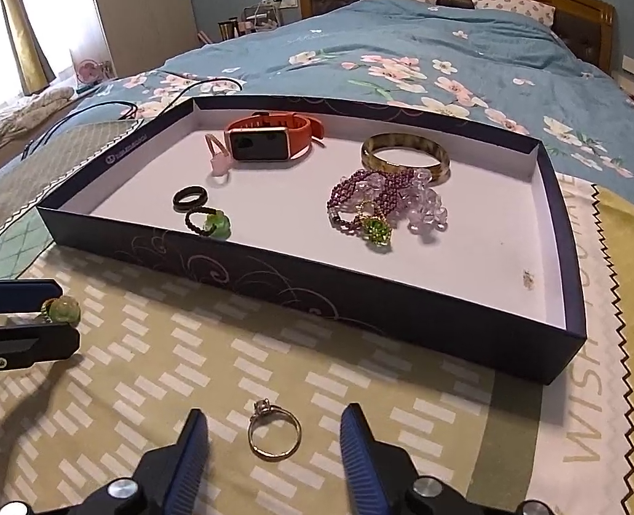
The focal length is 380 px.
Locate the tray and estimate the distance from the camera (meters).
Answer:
(392,306), 0.138 meters

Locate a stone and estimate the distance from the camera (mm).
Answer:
[273, 432], 121 mm

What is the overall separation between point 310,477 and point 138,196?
0.224 metres

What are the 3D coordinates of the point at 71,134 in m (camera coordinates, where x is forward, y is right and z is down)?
(0.408, -0.315, -0.180)

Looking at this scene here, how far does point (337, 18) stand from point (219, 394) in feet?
6.023

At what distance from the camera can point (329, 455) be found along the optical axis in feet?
0.376

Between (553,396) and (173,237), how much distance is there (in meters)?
0.177

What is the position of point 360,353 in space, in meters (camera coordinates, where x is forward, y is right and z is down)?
(0.146, 0.018, 0.037)

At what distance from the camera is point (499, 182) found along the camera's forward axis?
247 mm

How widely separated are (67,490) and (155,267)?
4.71 inches

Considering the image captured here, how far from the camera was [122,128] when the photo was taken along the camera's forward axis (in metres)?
0.379

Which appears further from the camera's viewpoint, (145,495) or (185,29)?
(185,29)

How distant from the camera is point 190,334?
156 millimetres

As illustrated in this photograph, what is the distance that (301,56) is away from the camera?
84.8cm

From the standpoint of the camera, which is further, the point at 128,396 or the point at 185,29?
the point at 185,29

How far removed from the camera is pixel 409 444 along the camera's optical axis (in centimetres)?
11.6

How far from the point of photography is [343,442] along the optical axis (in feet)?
0.367

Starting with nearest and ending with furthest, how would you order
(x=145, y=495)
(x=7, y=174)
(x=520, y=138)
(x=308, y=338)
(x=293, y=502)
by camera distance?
1. (x=145, y=495)
2. (x=293, y=502)
3. (x=308, y=338)
4. (x=520, y=138)
5. (x=7, y=174)

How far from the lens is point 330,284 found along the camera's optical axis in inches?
5.64
